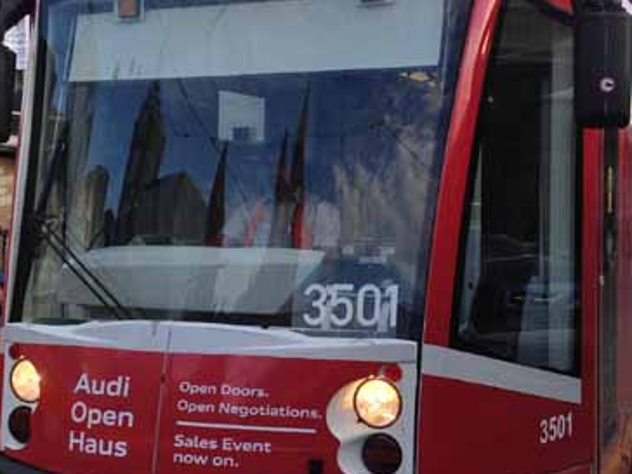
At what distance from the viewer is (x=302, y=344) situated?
373 centimetres

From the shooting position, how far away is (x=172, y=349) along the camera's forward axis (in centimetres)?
384

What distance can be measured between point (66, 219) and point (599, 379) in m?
2.30

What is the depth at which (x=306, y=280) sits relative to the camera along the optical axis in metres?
3.89

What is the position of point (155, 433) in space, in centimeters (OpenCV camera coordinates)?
(-54, 66, 382)

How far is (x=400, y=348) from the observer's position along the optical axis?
371cm

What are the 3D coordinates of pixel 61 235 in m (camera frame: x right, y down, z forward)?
(-0.97, -0.01, 4.31)

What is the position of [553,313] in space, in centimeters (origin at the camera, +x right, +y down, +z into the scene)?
(91, 29, 440)

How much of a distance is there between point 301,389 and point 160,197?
949 millimetres

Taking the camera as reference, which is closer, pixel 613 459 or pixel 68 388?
pixel 68 388

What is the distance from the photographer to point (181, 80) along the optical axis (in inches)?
166

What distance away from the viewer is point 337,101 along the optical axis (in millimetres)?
4001

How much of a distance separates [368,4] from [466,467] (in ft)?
5.43

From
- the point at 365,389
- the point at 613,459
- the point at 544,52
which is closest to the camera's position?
the point at 365,389

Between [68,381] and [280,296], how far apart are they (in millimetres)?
822

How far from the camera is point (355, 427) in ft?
12.1

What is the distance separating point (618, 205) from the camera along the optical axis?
5404 mm

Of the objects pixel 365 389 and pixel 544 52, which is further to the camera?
pixel 544 52

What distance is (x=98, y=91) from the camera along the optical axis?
4.35m

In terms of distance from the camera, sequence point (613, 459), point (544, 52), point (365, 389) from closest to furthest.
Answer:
point (365, 389) < point (544, 52) < point (613, 459)

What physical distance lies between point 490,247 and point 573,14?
1.12 m

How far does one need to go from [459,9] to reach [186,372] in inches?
62.0

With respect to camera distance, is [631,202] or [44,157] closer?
[44,157]
